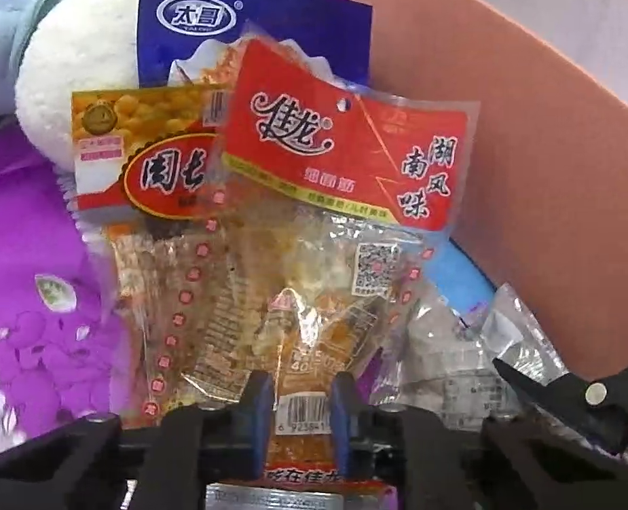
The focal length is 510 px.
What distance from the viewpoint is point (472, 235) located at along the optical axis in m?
0.245

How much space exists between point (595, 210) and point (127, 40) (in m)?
0.189

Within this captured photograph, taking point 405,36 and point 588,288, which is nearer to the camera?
point 588,288

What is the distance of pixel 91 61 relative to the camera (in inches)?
6.63

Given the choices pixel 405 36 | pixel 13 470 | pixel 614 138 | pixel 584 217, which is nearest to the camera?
pixel 13 470

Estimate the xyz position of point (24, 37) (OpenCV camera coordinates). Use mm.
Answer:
(-126, -97, 182)

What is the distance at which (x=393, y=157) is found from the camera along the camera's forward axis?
0.198 metres

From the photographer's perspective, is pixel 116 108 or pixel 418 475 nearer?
pixel 418 475

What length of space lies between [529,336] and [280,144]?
0.422 ft

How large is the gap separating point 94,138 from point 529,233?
0.597 feet

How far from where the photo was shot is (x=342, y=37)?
222 mm

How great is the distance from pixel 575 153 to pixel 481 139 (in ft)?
0.164

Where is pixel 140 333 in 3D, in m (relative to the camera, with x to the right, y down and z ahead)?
(-0.062, 0.028, 0.173)

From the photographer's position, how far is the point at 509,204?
21.6 centimetres

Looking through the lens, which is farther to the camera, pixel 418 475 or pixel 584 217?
pixel 584 217

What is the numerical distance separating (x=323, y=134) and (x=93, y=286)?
0.113 meters

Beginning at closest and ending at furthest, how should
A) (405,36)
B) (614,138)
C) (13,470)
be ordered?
(13,470) → (614,138) → (405,36)

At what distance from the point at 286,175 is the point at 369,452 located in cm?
11.6

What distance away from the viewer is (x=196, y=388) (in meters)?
0.167

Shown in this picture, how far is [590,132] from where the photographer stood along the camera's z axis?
0.167m

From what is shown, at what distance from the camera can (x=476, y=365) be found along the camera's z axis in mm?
180

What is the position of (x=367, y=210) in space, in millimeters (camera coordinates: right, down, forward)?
(20, -17, 194)

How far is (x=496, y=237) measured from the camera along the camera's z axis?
0.231 metres
